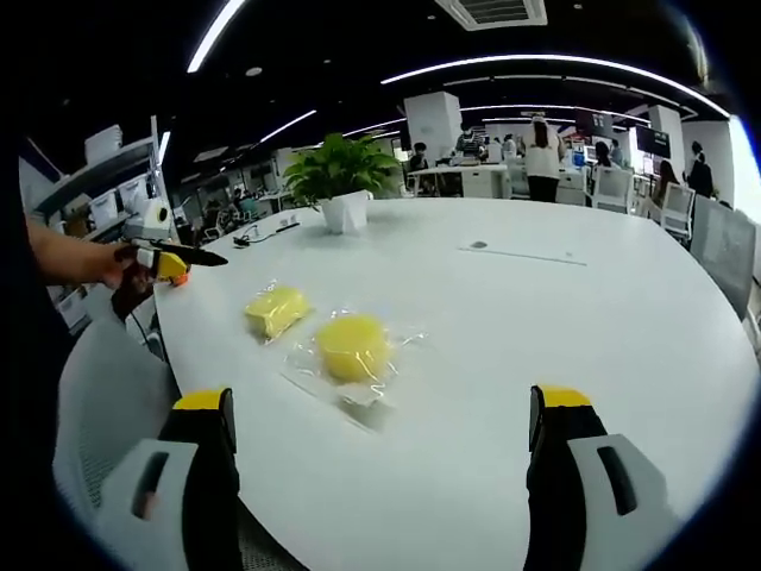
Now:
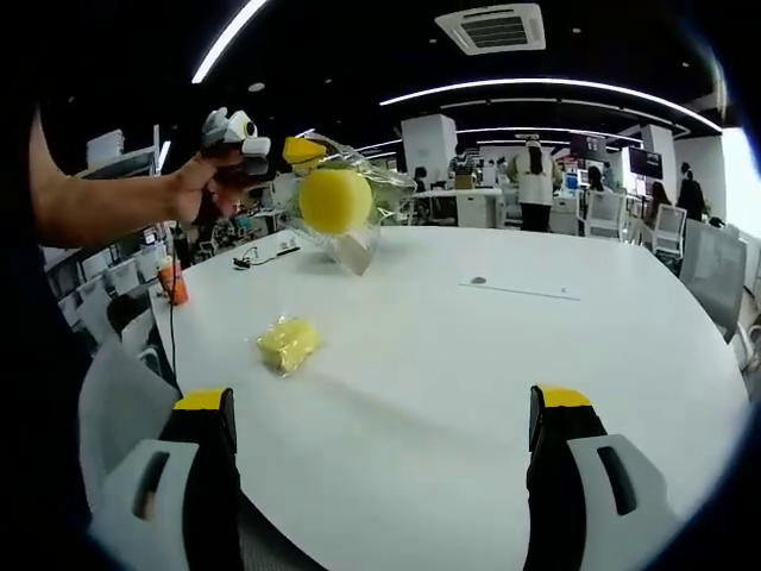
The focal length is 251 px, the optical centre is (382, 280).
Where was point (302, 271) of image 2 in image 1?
[301, 245]
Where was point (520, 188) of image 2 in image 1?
[526, 163]
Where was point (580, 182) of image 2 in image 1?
[587, 158]
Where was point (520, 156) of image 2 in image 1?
[526, 133]
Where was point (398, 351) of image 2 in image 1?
[389, 314]
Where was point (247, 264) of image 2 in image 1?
[247, 242]
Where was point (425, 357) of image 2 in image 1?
[417, 320]
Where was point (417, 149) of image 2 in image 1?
[421, 127]
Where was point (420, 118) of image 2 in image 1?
[423, 96]
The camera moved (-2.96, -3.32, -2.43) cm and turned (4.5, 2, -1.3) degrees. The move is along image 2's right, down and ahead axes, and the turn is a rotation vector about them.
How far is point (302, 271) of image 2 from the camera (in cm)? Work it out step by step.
Match in image 1: (301, 245)
Lens distortion: small
Without the rotation = (301, 245) rotated by (-4.5, -2, 1.3) degrees = (293, 263)
Disparity in x = 293 − 302 = -9 px, too small to triangulate
Depth ≈ 81.3 cm
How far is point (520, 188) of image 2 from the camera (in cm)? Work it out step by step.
Match in image 1: (526, 163)
Lens distortion: too large to triangulate
Depth ≈ 222.8 cm
